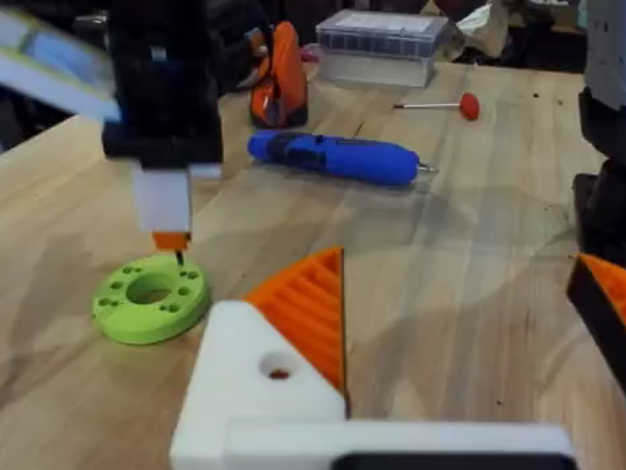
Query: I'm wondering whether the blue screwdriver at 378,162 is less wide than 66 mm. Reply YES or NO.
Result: YES
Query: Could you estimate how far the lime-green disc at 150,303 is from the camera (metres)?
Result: 0.409 m
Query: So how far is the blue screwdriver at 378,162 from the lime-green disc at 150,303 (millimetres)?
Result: 275 mm
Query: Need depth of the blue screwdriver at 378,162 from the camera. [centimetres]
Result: 53.6 cm
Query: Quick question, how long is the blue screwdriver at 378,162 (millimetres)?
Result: 225 mm
